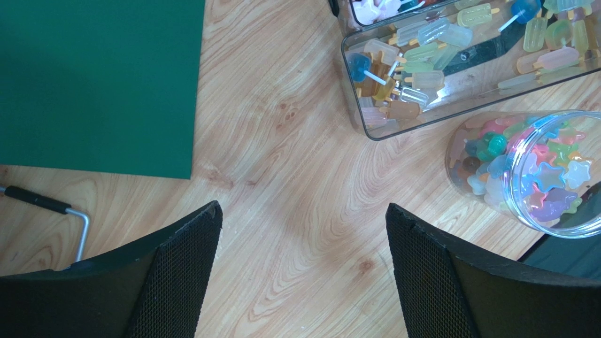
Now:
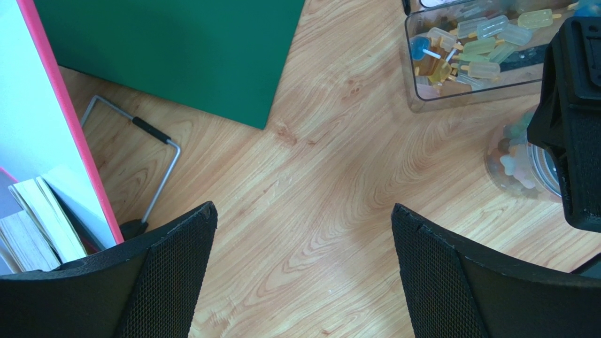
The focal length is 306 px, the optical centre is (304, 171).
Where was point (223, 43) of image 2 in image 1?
[106, 78]
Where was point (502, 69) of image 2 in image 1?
[446, 74]
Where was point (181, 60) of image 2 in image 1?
[52, 112]
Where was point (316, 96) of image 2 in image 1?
[245, 127]
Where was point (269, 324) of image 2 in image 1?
out of view
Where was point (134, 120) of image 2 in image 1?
[8, 191]
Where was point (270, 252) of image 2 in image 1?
[231, 305]
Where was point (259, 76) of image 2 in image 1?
[168, 114]
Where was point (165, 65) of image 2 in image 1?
[28, 122]
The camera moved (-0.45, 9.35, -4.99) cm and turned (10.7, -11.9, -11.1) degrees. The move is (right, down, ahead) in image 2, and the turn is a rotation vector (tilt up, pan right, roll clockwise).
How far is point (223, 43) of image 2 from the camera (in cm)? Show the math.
Match in image 1: (106, 78)
Lens distortion: small
Without the rotation = (106, 78) rotated by (-10.7, 11.9, 11.1) degrees = (205, 118)
Disparity in y = 118 − 43 = 75 px
Pixels from centre = 118 − 171 = -53 px
Depth = (focal length × move down − pixels from centre × move ahead) / disparity = (306 × 9.35 − (-53) × (-4.99)) / 75 = (2861.1 − 264.47) / 75 = 2596.63 / 75 = 34.6 cm
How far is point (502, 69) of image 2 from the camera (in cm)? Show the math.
Match in image 1: (446, 74)
Lens distortion: small
Without the rotation = (446, 74) rotated by (-10.7, 11.9, 11.1) degrees = (539, 163)
Disparity in y = 163 − 69 = 94 px
Pixels from centre = 163 − 171 = -8 px
Depth = (focal length × move down − pixels from centre × move ahead) / disparity = (306 × 9.35 − (-8) × (-4.99)) / 94 = (2861.1 − 39.92) / 94 = 2821.18 / 94 = 30.0 cm
